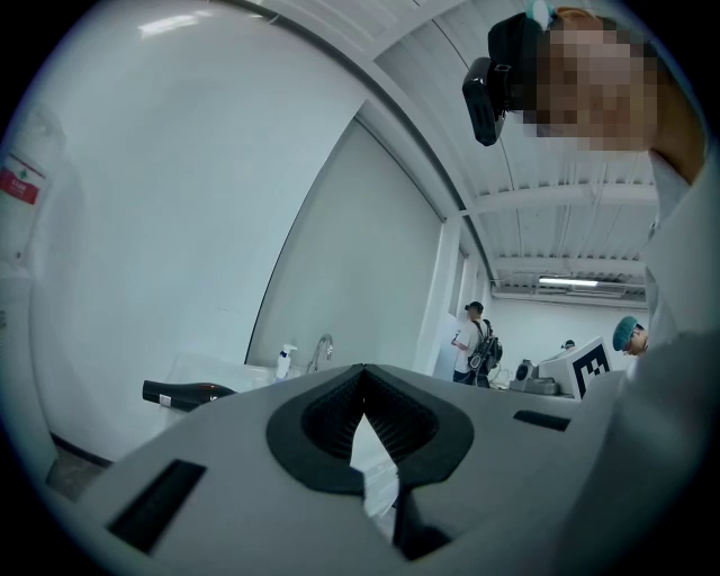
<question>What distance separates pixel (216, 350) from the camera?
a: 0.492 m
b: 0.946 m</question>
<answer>a: 0.492 m</answer>
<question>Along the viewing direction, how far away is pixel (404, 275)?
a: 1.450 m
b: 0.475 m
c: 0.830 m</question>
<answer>a: 1.450 m</answer>
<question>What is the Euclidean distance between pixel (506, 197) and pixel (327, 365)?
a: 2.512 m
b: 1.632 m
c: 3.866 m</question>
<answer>a: 2.512 m</answer>
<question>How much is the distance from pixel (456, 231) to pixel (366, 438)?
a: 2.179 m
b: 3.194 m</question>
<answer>a: 2.179 m</answer>
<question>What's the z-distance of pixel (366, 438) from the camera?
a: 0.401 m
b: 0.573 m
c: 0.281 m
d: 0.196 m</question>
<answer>b: 0.573 m</answer>
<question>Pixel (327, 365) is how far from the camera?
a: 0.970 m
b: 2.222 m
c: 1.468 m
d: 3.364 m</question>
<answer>a: 0.970 m</answer>
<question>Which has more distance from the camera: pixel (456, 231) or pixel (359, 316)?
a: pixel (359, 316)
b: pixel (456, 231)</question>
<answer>b: pixel (456, 231)</answer>
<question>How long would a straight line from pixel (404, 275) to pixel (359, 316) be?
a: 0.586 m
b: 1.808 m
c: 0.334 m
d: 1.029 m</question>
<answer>a: 0.586 m</answer>
